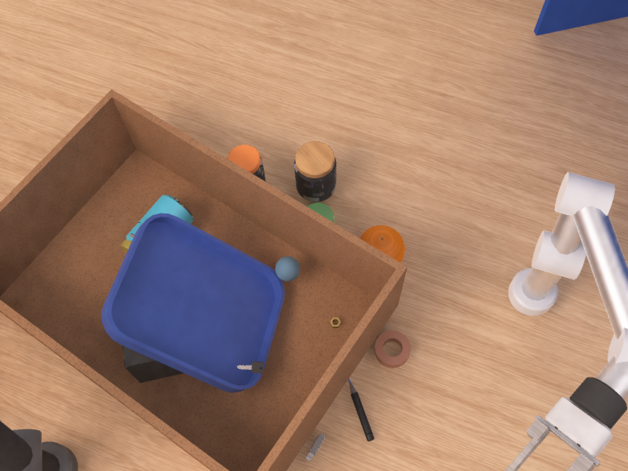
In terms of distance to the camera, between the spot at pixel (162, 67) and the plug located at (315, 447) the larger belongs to the spot at pixel (162, 67).
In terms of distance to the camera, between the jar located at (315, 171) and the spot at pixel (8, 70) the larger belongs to the spot at pixel (8, 70).
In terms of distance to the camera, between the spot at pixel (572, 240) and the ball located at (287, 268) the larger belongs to the ball located at (287, 268).
